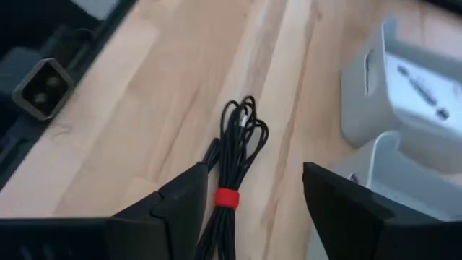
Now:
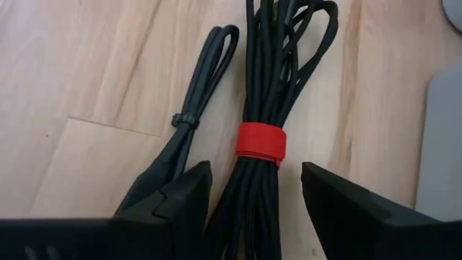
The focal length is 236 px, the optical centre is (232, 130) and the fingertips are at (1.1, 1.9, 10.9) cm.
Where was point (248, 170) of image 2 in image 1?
[217, 212]
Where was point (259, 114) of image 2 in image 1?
[227, 185]
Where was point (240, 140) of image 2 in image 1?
[216, 197]
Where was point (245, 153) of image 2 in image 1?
[218, 204]
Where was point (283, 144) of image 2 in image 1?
[237, 199]
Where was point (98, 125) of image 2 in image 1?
[148, 180]
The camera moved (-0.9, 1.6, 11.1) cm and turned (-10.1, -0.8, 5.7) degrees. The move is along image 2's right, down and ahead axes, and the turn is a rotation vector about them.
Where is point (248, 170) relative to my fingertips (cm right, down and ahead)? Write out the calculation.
Match in image 1: (217, 212)
Lens distortion: small, but the shift is too small to rely on once the turn is undone
Estimated depth ≈ 9.6 cm
Right of the camera = (x - centre x) × depth / focal length = (248 - 232) × 9.6 / 236 = 0.7 cm
Down from the camera = (y - centre y) × depth / focal length = (170 - 130) × 9.6 / 236 = 1.6 cm
From the fingertips = (right, down, depth) - fingertips = (0.7, 1.6, 9.6) - (1.1, 1.9, 10.9) = (-0.4, -0.3, -1.3) cm
Between the fingers? yes
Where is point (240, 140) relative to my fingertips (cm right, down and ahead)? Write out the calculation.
Match in image 1: (216, 197)
Lens distortion: small, but the shift is too small to rely on once the turn is undone
Estimated depth ≈ 9.9 cm
Right of the camera = (x - centre x) × depth / focal length = (240 - 232) × 9.9 / 236 = 0.3 cm
Down from the camera = (y - centre y) × depth / focal length = (140 - 130) × 9.9 / 236 = 0.4 cm
From the fingertips = (right, down, depth) - fingertips = (0.3, 0.4, 9.9) - (1.1, 1.9, 10.9) = (-0.8, -1.5, -1.0) cm
Between the fingers? maybe
